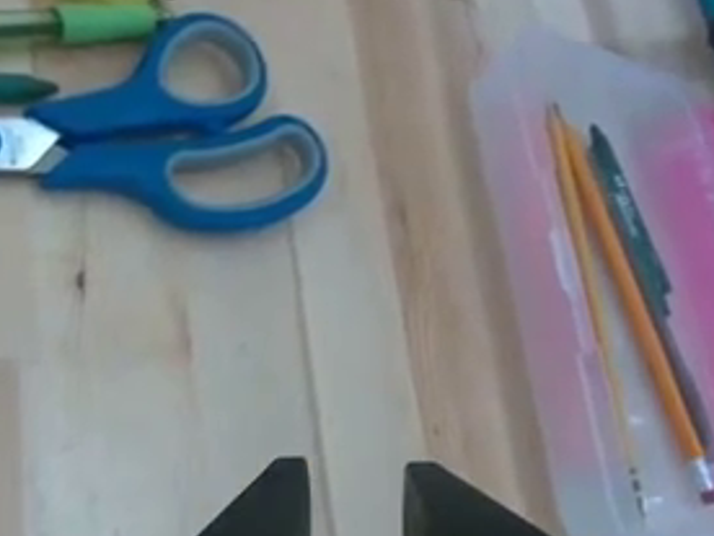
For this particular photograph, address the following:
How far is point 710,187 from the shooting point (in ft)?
1.368

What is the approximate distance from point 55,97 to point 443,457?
0.173m

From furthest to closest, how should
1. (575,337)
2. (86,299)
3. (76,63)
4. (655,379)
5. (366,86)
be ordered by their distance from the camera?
(655,379) > (366,86) > (575,337) > (76,63) > (86,299)

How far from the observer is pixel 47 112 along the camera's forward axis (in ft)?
0.779

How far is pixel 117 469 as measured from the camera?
21.7 cm

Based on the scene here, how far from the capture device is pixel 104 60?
0.266 meters

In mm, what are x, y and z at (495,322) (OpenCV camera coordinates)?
(54, 22, 337)

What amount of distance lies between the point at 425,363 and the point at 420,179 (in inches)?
3.11

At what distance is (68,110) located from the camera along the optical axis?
242 millimetres

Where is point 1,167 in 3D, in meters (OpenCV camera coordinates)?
(-0.097, -0.028, 0.225)

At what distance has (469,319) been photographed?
32.8 cm

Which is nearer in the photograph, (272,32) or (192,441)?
(192,441)

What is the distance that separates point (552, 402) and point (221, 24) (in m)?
0.183

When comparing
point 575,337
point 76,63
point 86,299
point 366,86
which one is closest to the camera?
point 86,299

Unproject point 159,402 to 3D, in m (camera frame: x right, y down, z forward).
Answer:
(-0.056, 0.038, 0.232)

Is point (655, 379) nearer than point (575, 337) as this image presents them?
No

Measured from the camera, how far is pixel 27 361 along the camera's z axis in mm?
213

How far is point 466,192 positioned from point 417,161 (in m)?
0.027

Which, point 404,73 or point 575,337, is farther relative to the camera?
point 404,73

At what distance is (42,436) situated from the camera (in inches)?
8.18

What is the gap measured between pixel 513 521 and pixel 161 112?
205 mm

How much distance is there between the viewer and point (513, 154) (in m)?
0.350

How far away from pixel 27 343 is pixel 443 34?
0.249 m
